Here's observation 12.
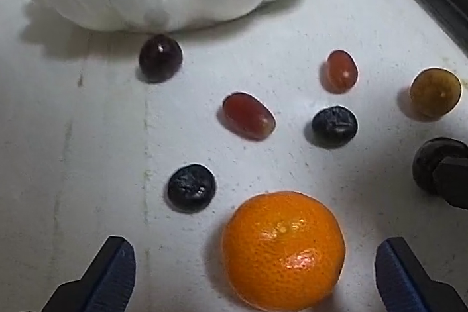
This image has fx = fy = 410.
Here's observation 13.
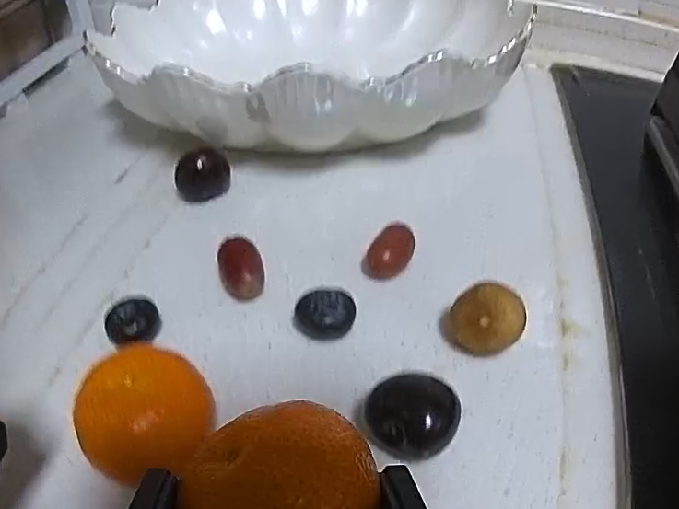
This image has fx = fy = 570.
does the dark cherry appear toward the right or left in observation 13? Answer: left
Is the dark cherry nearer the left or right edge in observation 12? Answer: left
